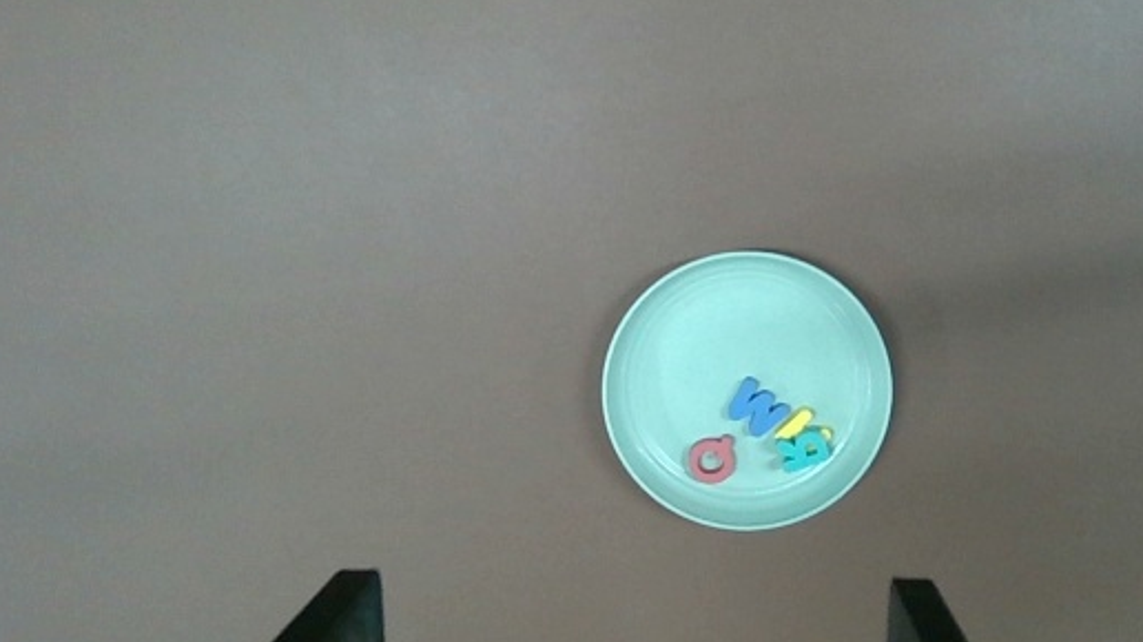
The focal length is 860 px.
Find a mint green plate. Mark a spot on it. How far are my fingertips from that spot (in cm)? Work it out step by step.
Where the fingertips would meet: pixel (637, 621), depth: about 16.4 cm
Mint green plate: pixel (736, 315), depth: about 60.5 cm
Ahead = object depth - fingertip depth = 60.5 - 16.4 = 44.1 cm
Right of the fingertips: about 4.2 cm
Down from the fingertips: about -5.0 cm
Straight-line distance = sqrt(ahead^2 + right^2 + down^2) = sqrt(44.1^2 + 4.2^2 + (-5.0)^2) = 44.6 cm
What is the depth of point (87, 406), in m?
0.621
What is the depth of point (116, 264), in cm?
60.3
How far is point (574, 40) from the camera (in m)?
0.576
